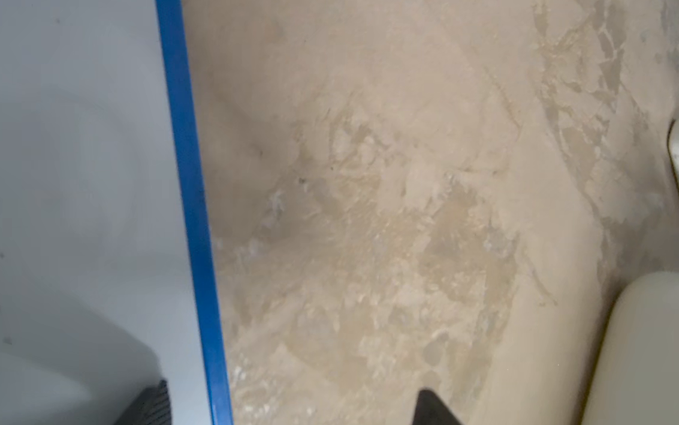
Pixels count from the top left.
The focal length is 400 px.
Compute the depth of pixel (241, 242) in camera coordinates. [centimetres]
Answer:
roughly 10.1 centimeters
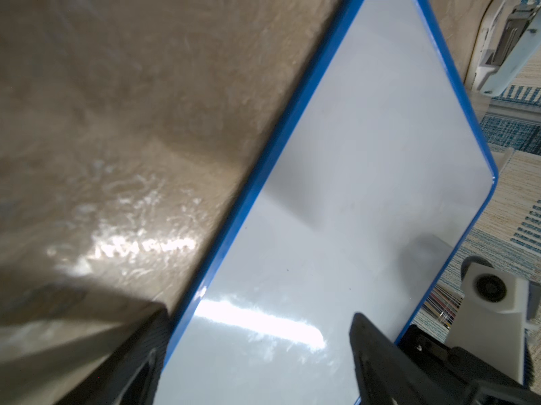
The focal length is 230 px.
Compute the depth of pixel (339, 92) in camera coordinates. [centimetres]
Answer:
roughly 9.8 centimeters
